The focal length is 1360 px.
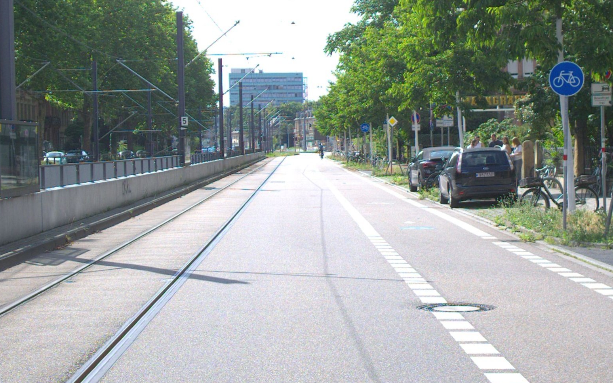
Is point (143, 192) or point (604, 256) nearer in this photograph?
point (604, 256)

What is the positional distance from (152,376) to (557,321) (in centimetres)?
446

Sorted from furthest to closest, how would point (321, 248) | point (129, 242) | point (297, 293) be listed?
point (129, 242), point (321, 248), point (297, 293)

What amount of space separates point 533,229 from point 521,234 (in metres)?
0.64

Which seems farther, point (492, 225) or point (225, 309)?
point (492, 225)

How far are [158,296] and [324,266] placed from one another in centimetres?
415

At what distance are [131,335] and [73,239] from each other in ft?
37.6

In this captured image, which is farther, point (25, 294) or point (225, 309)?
point (25, 294)

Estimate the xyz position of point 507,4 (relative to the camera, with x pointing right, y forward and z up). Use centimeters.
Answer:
(363, 2446, 336)

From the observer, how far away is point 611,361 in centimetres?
993

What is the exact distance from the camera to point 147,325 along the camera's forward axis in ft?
39.6

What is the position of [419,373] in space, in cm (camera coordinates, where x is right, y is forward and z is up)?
(79, 947, -126)

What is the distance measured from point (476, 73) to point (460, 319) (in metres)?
29.0

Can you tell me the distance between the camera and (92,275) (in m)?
16.9

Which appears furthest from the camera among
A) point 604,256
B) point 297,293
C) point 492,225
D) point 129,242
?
point 492,225

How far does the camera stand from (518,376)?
9.29 metres

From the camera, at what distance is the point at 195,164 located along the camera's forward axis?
53.7 m

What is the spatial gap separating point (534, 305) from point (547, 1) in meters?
13.7

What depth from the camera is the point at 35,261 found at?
62.4 feet

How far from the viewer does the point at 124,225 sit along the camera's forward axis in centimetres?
2741

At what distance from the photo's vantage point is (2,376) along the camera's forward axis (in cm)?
913

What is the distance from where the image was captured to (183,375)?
9.33 meters

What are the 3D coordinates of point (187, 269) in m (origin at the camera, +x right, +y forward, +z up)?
(-1.52, 17.34, -1.00)
